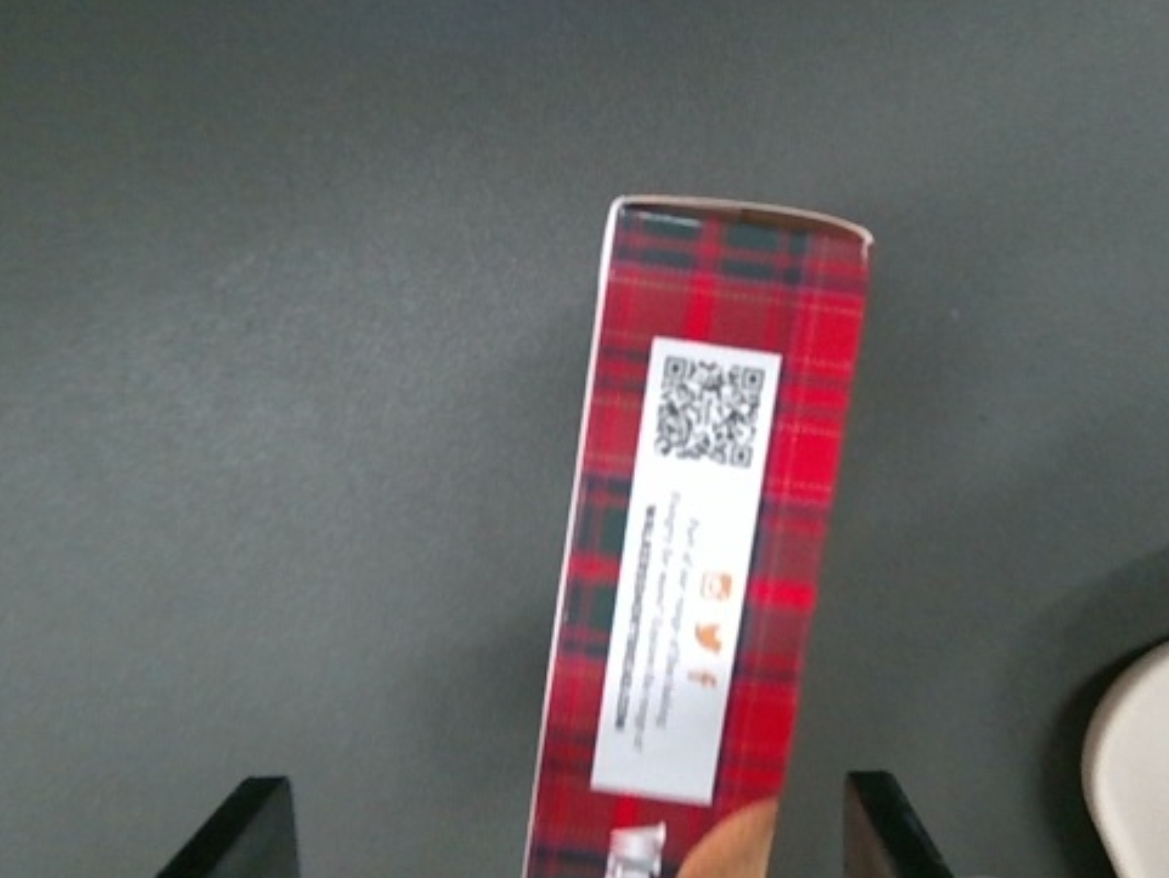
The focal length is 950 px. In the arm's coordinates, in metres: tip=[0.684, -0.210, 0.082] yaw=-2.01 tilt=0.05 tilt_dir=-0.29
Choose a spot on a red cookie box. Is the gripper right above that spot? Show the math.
Red cookie box: pixel (698, 584)
Where the gripper would land: (561, 776)
Gap right in the image ≈ 0.022 m
Gap up in the image ≈ 0.037 m
Image right, in the arm's axes = (cos(yaw), sin(yaw)) = (cos(-2.01), sin(-2.01)) = (-0.425, -0.905)
Image up, in the arm's axes = (-sin(yaw), cos(yaw)) = (0.905, -0.425)
Move = gap right * image right + gap up * image up = 0.022 * (-0.425, -0.905) + 0.037 * (0.905, -0.425) = (0.024, -0.036) m
Goal = tip + move = (0.684, -0.210) + (0.024, -0.036) = (0.708, -0.246) m
Length of the move = sqrt(0.024^2 + (-0.036)^2) = 0.043 m
Lined up (within 0.02 m)? 0.043 >= 0.02, so no
